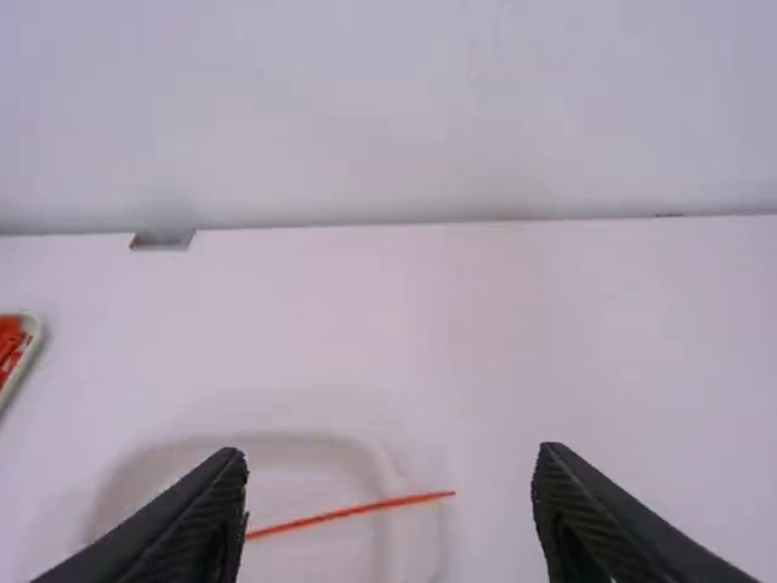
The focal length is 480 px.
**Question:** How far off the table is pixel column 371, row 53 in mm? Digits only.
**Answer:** 175

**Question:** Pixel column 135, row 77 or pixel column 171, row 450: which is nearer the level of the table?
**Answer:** pixel column 171, row 450

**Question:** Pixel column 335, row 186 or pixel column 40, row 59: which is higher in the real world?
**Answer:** pixel column 40, row 59

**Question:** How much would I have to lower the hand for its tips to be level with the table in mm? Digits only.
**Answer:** 237

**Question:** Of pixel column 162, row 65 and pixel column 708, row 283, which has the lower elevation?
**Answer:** pixel column 708, row 283

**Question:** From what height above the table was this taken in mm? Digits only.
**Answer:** 329

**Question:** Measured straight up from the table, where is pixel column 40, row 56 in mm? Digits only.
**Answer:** 180

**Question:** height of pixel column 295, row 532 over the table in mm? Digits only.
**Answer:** 0

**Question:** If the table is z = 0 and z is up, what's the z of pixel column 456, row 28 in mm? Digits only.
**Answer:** 193

